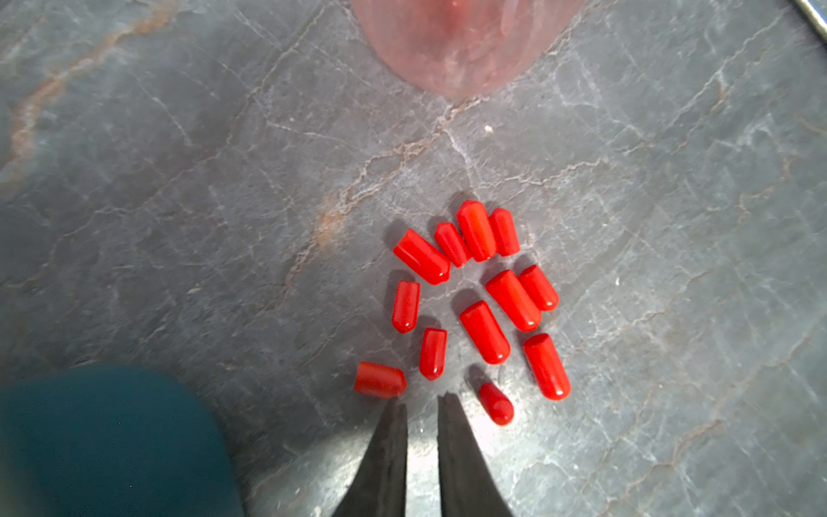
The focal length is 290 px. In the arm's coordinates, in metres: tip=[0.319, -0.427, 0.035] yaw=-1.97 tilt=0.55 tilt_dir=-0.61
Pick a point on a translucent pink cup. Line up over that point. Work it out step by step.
Translucent pink cup: at (458, 47)
Where the gripper would land: (410, 390)
Error right in the image: about 0.020 m
Error up in the image: about 0.132 m
Image right, in the arm's axes = (cos(yaw), sin(yaw)) = (cos(-1.97), sin(-1.97)) = (-0.389, -0.921)
Image up, in the arm's axes = (-sin(yaw), cos(yaw)) = (0.921, -0.389)
Move = error right * image right + error up * image up = 0.020 * (-0.389, -0.921) + 0.132 * (0.921, -0.389) = (0.114, -0.070) m
New position = tip + move = (0.319, -0.427) + (0.114, -0.070) = (0.433, -0.497) m
Distance to move = sqrt(0.114^2 + (-0.070)^2) = 0.134 m
Lined up before the move (within 0.02 m)? 0.134 >= 0.02, so no
